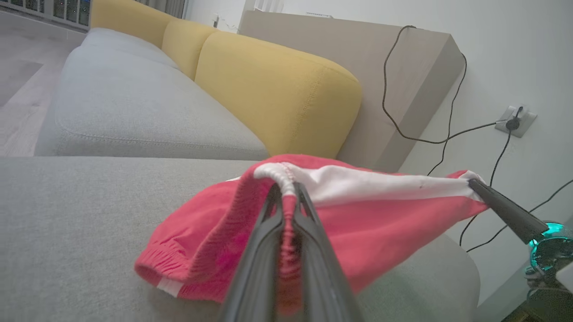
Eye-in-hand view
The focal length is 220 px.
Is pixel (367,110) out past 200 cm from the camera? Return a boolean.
false
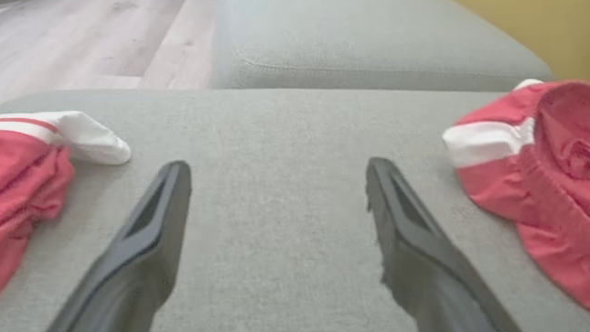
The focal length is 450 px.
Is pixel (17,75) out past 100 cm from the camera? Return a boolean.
true
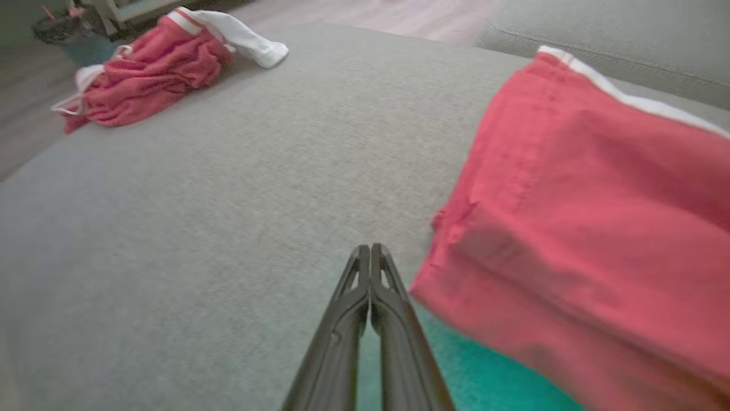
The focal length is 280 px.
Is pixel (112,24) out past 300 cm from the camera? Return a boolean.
false
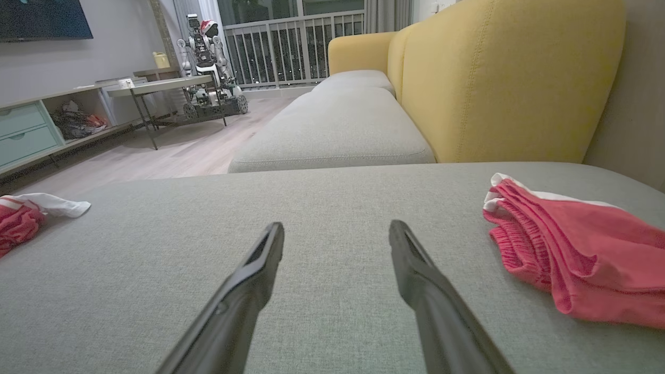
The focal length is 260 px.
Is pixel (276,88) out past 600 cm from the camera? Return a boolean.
false
